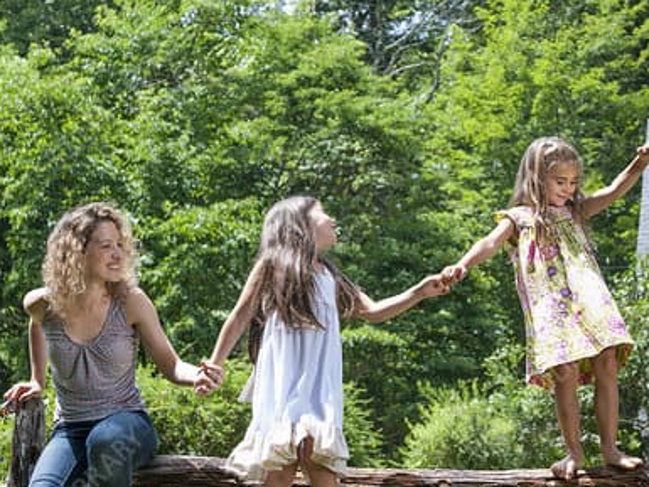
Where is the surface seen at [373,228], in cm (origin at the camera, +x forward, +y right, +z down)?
(2423, 95, -30)

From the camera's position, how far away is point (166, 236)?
68.5ft

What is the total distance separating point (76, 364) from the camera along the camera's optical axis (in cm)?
622

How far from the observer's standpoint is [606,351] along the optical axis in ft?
22.6

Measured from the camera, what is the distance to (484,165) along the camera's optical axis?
29.1m

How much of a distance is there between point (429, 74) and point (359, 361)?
498 inches

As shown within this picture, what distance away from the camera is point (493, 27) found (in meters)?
30.8

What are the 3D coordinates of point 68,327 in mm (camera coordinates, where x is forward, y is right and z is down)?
(6302, -1282, 421)

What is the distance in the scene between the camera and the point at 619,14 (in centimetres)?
2947

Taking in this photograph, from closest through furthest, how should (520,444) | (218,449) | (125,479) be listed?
(125,479) < (218,449) < (520,444)

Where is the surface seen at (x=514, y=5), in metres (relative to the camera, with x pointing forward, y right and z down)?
(29.77, 4.59, -5.73)

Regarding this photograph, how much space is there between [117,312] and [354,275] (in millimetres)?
17388

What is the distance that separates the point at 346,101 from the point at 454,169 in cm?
477

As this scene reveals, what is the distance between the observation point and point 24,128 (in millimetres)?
22011

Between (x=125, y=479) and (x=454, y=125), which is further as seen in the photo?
(x=454, y=125)

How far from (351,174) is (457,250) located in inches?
106

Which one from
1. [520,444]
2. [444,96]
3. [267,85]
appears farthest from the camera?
[444,96]

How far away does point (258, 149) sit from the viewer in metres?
23.8

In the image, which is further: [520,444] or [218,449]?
[520,444]

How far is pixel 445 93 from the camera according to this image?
30.3m

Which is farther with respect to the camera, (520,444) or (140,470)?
(520,444)

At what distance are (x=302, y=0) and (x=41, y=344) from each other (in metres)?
20.6

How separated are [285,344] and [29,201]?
1585 centimetres
